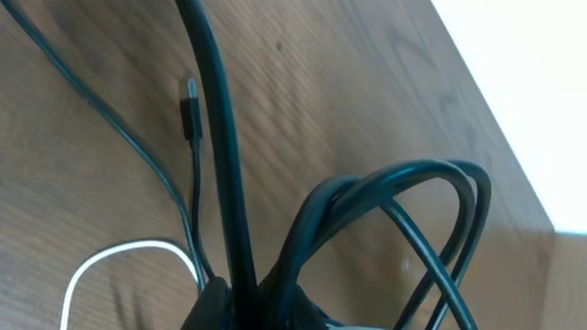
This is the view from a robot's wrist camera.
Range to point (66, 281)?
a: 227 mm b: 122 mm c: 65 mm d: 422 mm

a

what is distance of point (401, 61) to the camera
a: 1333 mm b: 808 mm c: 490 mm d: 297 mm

c

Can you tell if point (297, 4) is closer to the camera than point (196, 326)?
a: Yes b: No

b

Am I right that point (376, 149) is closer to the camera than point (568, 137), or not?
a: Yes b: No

a

